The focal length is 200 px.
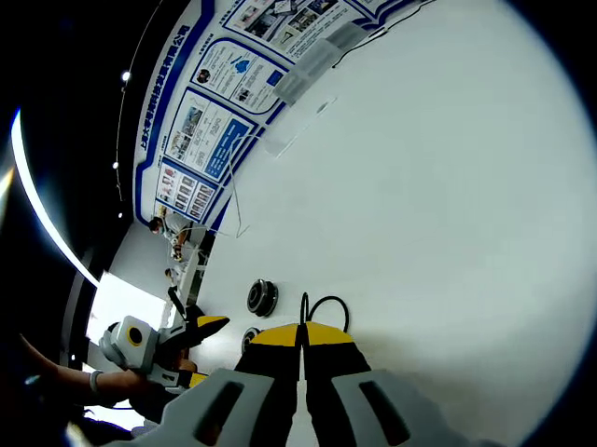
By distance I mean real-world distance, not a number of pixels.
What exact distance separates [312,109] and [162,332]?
2.057ft

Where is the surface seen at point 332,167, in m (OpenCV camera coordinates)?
(0.039, -0.082, 0.244)

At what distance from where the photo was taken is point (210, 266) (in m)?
0.65

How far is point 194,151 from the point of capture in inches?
90.52

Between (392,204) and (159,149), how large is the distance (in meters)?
3.27

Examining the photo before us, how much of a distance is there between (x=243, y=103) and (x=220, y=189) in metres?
1.45

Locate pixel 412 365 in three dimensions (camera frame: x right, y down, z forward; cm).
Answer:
(5.9, 7.2, 7.4)

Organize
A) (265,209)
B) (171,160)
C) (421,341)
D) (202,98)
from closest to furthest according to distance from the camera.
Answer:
(421,341)
(265,209)
(202,98)
(171,160)

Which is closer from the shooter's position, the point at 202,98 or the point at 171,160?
the point at 202,98

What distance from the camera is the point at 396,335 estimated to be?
92mm

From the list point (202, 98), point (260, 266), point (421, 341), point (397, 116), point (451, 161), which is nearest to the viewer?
point (421, 341)

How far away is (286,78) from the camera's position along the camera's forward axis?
0.79m

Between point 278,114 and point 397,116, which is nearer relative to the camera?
point 397,116

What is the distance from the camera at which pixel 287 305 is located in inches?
7.46

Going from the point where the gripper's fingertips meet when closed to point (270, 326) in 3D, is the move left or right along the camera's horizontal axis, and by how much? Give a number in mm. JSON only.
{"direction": "left", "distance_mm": 39}

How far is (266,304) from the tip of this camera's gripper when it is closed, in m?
0.09

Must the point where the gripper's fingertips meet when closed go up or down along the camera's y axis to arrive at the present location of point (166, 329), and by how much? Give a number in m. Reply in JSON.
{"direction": "down", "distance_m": 0.089}

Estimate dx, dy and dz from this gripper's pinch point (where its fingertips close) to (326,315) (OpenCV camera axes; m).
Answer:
(0.015, 0.004, 0.018)

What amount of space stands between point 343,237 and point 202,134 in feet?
8.69

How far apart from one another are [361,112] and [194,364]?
2.070 feet

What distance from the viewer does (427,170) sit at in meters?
0.12

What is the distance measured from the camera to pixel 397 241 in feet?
0.40

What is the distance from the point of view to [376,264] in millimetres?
129

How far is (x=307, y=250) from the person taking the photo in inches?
8.12

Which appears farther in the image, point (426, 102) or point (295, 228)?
point (295, 228)

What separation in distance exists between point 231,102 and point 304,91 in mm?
1440

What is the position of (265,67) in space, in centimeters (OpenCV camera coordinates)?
(-37.4, -166.2, 147.7)
